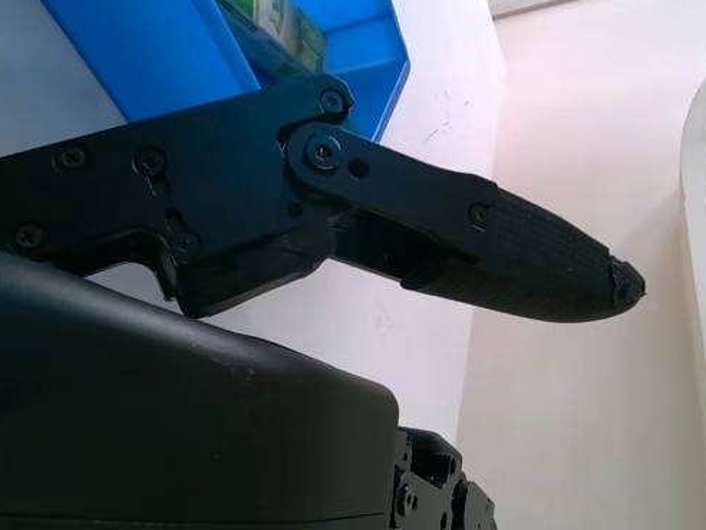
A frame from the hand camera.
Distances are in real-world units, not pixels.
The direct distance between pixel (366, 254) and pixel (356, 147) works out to 2 centimeters.
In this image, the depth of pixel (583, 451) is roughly 57 centimeters.
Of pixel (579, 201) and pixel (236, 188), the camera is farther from pixel (579, 201).
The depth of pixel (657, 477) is 53 centimeters.
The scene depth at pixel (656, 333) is 59 centimeters.
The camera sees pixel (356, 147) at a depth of 9 centimeters.
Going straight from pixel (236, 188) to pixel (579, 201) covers 69 centimeters.
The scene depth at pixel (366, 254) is 10 centimeters.
